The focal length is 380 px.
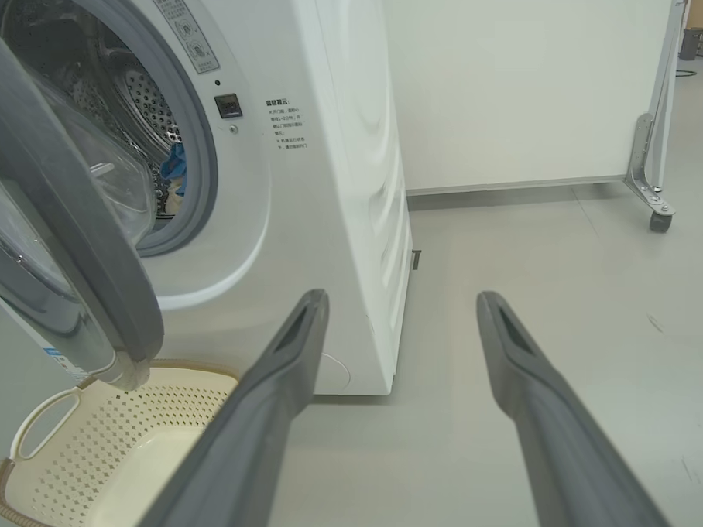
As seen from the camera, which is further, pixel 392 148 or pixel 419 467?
pixel 392 148

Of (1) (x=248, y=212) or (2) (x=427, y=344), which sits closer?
(1) (x=248, y=212)

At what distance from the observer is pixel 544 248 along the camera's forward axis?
87.0cm

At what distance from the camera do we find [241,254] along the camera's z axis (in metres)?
0.484

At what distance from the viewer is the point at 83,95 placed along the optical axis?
683mm

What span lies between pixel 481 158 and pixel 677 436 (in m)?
0.727

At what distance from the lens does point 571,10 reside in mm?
764

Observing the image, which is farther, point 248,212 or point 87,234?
point 248,212

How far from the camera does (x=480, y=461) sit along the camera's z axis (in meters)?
0.513

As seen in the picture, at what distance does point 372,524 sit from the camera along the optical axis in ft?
1.576

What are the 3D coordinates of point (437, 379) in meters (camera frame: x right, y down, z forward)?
(0.144, 0.199, 0.639)

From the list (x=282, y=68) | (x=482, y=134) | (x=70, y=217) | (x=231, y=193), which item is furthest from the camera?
(x=482, y=134)

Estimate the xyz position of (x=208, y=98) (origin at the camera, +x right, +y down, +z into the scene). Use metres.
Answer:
(-0.140, -0.162, 0.383)

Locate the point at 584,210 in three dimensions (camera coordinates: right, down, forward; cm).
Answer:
(62.2, -14.1, 96.5)

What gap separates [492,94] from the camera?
88.4cm

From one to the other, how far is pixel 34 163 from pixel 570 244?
947 mm

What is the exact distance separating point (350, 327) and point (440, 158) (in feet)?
2.119

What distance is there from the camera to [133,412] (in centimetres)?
62.8

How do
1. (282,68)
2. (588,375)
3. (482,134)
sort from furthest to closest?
(482,134)
(588,375)
(282,68)

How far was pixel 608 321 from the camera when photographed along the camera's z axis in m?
0.659

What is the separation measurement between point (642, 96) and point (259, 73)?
0.945m

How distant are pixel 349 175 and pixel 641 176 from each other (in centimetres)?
92.8

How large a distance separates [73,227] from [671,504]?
2.167ft
